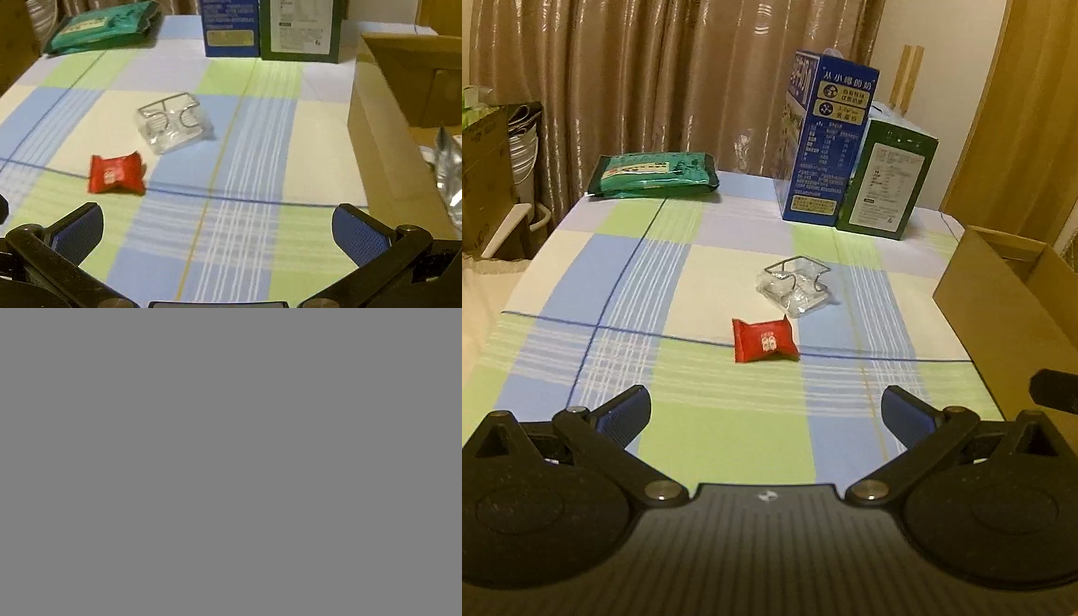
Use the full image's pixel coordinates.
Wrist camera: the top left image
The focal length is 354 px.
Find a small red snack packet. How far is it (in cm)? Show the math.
Position in the image: (117, 173)
Edges: (116, 192), (118, 156)
Apparent size = sqrt((118 - 116)**2 + (192 - 156)**2) = 36 px
Actual size ~ 3.8 cm
Distance = focal length * actual size / apparent size = 354 * 3.8 / 36 = 37.4 cm
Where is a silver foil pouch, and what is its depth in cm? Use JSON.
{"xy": [458, 182], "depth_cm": 24.0}
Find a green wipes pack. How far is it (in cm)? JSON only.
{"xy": [102, 27], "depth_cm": 58.2}
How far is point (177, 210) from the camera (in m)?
0.330
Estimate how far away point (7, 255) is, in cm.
7.2
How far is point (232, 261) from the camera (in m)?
0.284
